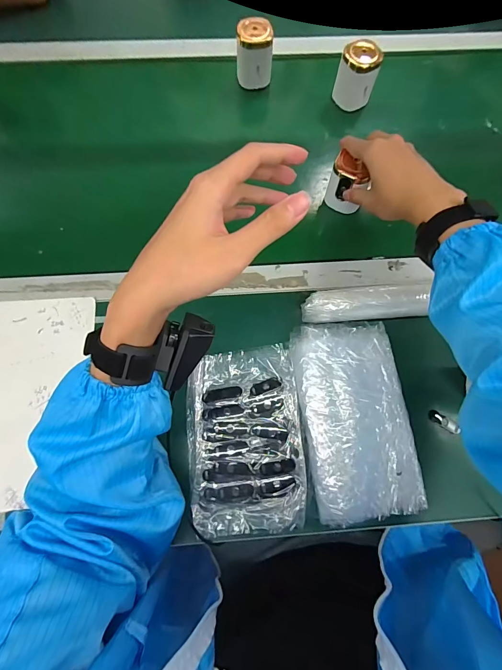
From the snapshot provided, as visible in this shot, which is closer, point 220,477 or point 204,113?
point 220,477

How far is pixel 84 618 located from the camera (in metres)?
0.23

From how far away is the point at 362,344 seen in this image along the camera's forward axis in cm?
42.0

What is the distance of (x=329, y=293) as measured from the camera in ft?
1.41

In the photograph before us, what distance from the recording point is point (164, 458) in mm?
359

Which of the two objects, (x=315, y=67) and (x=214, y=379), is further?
(x=315, y=67)

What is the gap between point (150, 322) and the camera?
0.794 ft

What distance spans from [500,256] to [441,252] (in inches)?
2.23

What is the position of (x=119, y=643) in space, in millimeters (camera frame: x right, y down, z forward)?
(-97, 229, 252)

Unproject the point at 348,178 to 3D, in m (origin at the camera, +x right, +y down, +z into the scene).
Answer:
(0.131, -0.210, 0.453)

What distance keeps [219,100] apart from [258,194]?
35.82 inches

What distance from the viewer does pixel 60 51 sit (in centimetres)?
57.3

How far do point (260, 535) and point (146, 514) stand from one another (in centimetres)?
13.9

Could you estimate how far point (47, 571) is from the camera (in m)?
0.26

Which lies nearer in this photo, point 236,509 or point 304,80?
point 236,509

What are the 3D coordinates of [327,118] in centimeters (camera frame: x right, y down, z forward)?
(13.6, -38.2, 59.7)

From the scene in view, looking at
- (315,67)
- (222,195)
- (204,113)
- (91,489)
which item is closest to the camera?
(222,195)

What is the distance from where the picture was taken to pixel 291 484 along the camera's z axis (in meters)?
0.38

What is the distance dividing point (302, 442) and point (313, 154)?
532mm

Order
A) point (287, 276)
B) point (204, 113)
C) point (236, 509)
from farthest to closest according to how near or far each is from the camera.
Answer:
1. point (204, 113)
2. point (287, 276)
3. point (236, 509)

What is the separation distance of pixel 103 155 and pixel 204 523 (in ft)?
2.48

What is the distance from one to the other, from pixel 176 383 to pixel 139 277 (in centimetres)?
11.0

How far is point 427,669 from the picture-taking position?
25.4cm
